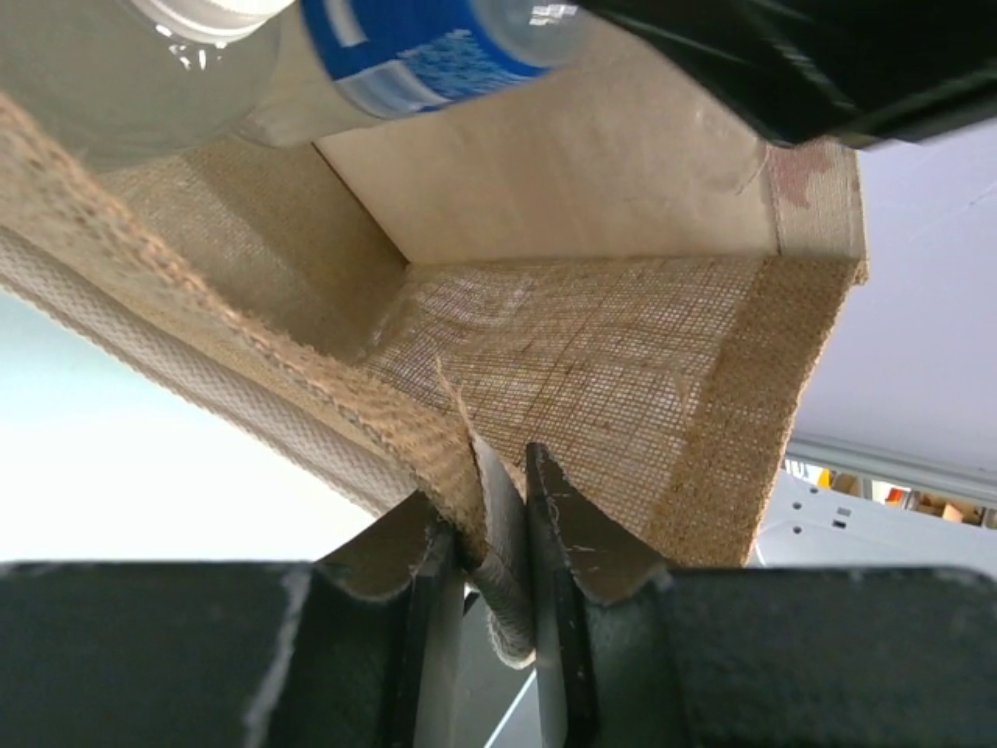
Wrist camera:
<question>Is the closest approach of the TCP's axis to the Pocari Sweat bottle near (365, 63) within 3.6 cm? Return a boolean.</question>
<answer>False</answer>
<question>left/right distance from the fingertips to the canvas bag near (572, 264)</question>
<answer>Right by 3.5 cm.</answer>
<question>would 8 cm of forward travel leave the gripper short of the canvas bag
Return a boolean.</question>
<answer>True</answer>
<question>Project the fingertip-to-Pocari Sweat bottle near (365, 63) vector onto the approach axis: how long is it?</question>
<answer>10.0 cm.</answer>
